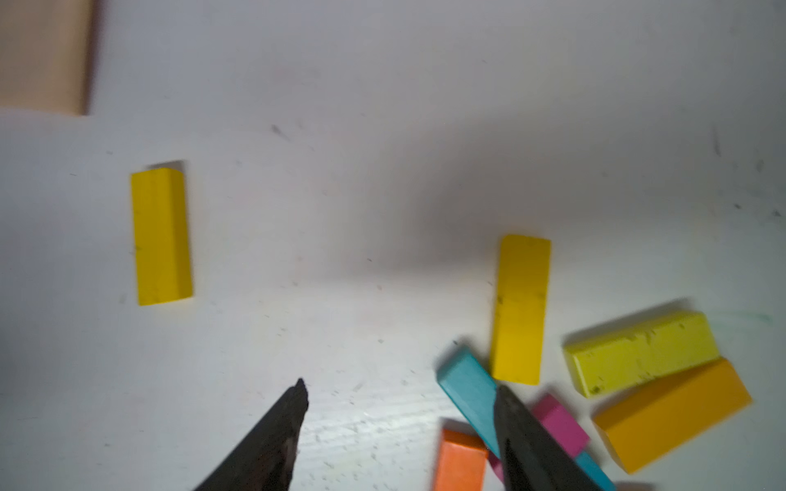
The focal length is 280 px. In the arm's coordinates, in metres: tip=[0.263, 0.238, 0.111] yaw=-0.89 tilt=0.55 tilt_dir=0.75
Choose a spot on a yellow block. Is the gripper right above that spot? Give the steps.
Yellow block: pixel (522, 277)
Going straight down, the gripper lands at: (398, 333)
Gap right in the picture ≈ 0.083 m
Gap up in the picture ≈ 0.038 m
Picture right, in the arm's axes = (cos(yaw), sin(yaw)) = (cos(-0.89), sin(-0.89)) = (0.629, -0.777)
Picture up, in the arm's axes = (-sin(yaw), cos(yaw)) = (0.777, 0.629)
Move = gap right · picture right + gap up · picture up = 0.083 · (0.629, -0.777) + 0.038 · (0.777, 0.629) = (0.082, -0.041) m
New position = tip + move = (0.263, 0.238) + (0.082, -0.041) = (0.345, 0.197) m
Length of the move = √(0.082² + (-0.041)²) = 0.092 m
Lined up (within 0.02 m)? 0.092 ≥ 0.02, so no
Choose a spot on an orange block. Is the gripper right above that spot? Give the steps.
Orange block: pixel (462, 449)
Going straight down, the gripper lands at: (398, 333)
Gap right in the picture ≈ 0.043 m
Gap up in the picture ≈ -0.067 m
Picture right, in the arm's axes = (cos(yaw), sin(yaw)) = (cos(-0.89), sin(-0.89)) = (0.629, -0.777)
Picture up, in the arm's axes = (-sin(yaw), cos(yaw)) = (0.777, 0.629)
Move = gap right · picture right + gap up · picture up = 0.043 · (0.629, -0.777) + (-0.067) · (0.777, 0.629) = (-0.025, -0.076) m
New position = tip + move = (0.263, 0.238) + (-0.025, -0.076) = (0.238, 0.162) m
Length of the move = √((-0.025)² + (-0.076)²) = 0.080 m
Lined up (within 0.02 m)? 0.080 ≥ 0.02, so no
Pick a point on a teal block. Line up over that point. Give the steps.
Teal block: pixel (468, 384)
Going straight down, the gripper lands at: (398, 333)
Gap right in the picture ≈ 0.046 m
Gap up in the picture ≈ -0.027 m
Picture right, in the arm's axes = (cos(yaw), sin(yaw)) = (cos(-0.89), sin(-0.89)) = (0.629, -0.777)
Picture up, in the arm's axes = (-sin(yaw), cos(yaw)) = (0.777, 0.629)
Move = gap right · picture right + gap up · picture up = 0.046 · (0.629, -0.777) + (-0.027) · (0.777, 0.629) = (0.008, -0.053) m
New position = tip + move = (0.263, 0.238) + (0.008, -0.053) = (0.271, 0.185) m
Length of the move = √(0.008² + (-0.053)²) = 0.054 m
Lined up already (within 0.02 m)? 0.054 ≥ 0.02, so no
